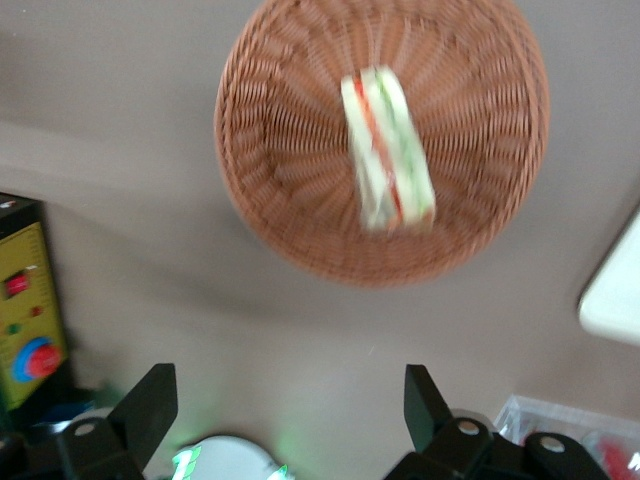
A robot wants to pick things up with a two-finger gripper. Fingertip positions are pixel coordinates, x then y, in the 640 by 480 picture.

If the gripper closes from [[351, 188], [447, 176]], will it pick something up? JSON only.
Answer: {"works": true}

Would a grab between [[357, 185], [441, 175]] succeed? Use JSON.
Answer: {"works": true}

